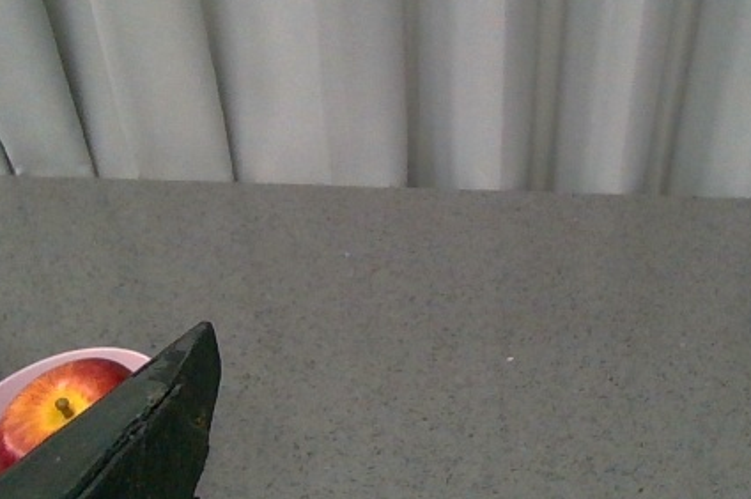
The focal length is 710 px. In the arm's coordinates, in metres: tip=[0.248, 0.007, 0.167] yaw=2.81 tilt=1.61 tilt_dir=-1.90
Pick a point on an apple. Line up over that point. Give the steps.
Apple: at (69, 386)
Spot straight below the gripper: below the picture
Offset right in the picture ~ -0.208 m
Offset up in the picture ~ 0.196 m
Picture right, in the arm's axes = (cos(yaw), sin(yaw)) = (cos(2.81), sin(2.81)) = (-0.946, 0.326)
Picture up, in the arm's axes = (-sin(yaw), cos(yaw)) = (-0.326, -0.946)
Move = offset right * picture right + offset up * picture up = -0.208 * (-0.946, 0.326) + 0.196 * (-0.326, -0.946) = (0.133, -0.253) m
Target = tip + move = (0.248, 0.007) + (0.133, -0.253) = (0.381, -0.246) m
Length of the move = sqrt(0.133**2 + (-0.253)**2) = 0.286 m
Lined up before moving (within 0.02 m)? 0.286 >= 0.02, so no
